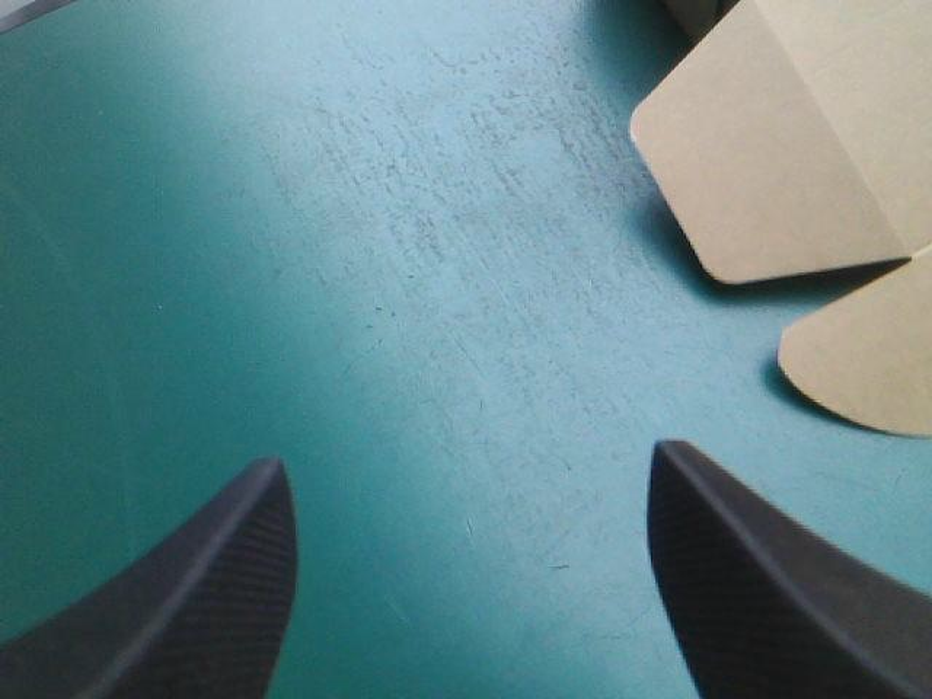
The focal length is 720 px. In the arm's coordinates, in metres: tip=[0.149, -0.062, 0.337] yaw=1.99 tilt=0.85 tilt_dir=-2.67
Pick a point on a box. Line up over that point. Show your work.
Box: pixel (792, 160)
Where the gripper would land: (502, 631)
Error right in the image ~ 0.159 m
Error up in the image ~ 0.207 m
Image right, in the arm's axes = (cos(yaw), sin(yaw)) = (cos(1.99), sin(1.99)) = (-0.407, 0.913)
Image up, in the arm's axes = (-sin(yaw), cos(yaw)) = (-0.913, -0.407)
Move = error right * image right + error up * image up = 0.159 * (-0.407, 0.913) + 0.207 * (-0.913, -0.407) = (-0.254, 0.061) m
New position = tip + move = (0.149, -0.062) + (-0.254, 0.061) = (-0.105, -0.001) m
Length of the move = sqrt((-0.254)**2 + 0.061**2) = 0.261 m
Lined up before moving (within 0.02 m)? 0.261 >= 0.02, so no
